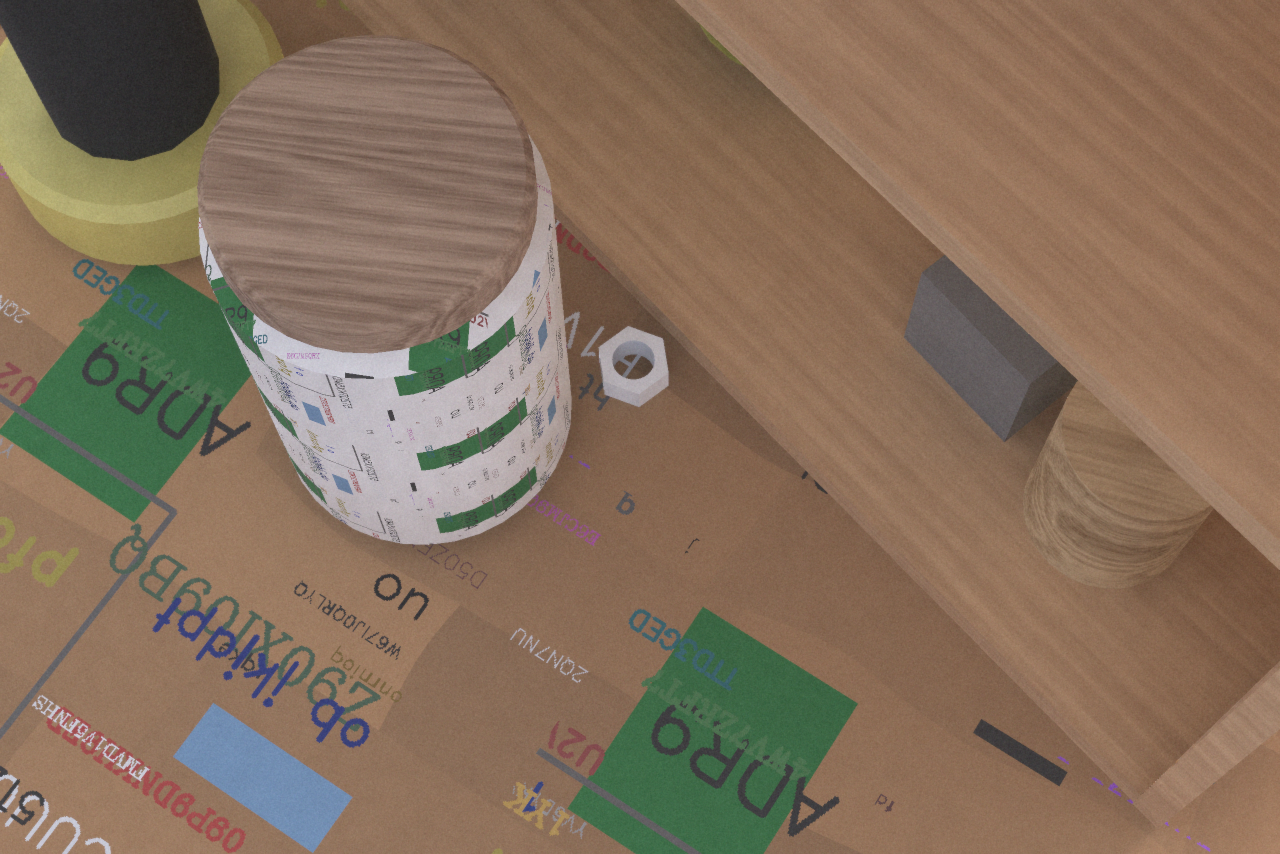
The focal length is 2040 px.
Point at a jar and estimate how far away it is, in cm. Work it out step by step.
Pixel: (392, 283)
Opposite edges: (244, 358), (554, 216)
Size in pixels = √((554 - 244)² + (358 - 216)²) = 341 px
True size ≈ 8.3 cm
Distance = focal length · true size / size in pixels = 2040 · 8.3 / 341 = 49.7 cm
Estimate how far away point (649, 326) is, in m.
0.61
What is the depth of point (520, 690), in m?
0.57
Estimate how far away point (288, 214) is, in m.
0.47
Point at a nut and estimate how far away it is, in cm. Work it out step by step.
Pixel: (632, 346)
Opposite edges: (627, 326), (639, 405)
Size in pixels = √((639 - 627)² + (405 - 326)²) = 80 px
True size ≈ 2.4 cm
Distance = focal length · true size / size in pixels = 2040 · 2.4 / 80 = 61.2 cm
